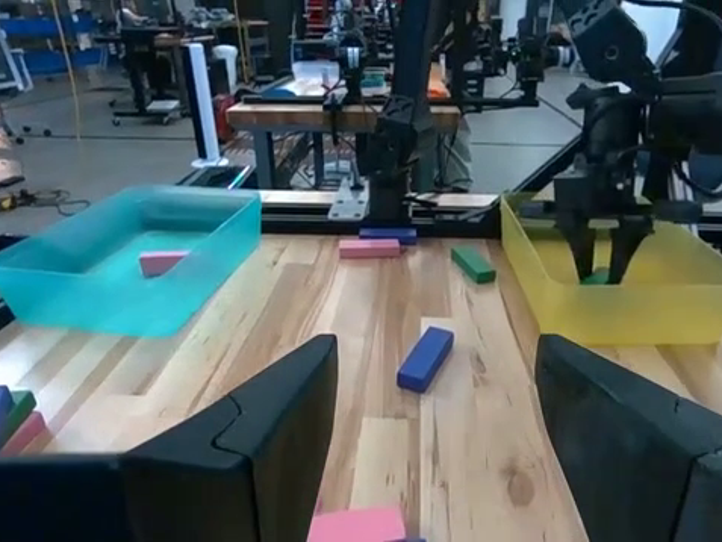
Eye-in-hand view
Aligning the claw with the pink block near [34, 426] in the gripper's own frame takes 27 cm to the left and 17 cm down.
For the fingertips to be even with the pink block near [34, 426], the arm must advance 19 cm.
In the gripper's forward direction, the gap from the tips to the blue block near [430, 351] measures 28 cm.
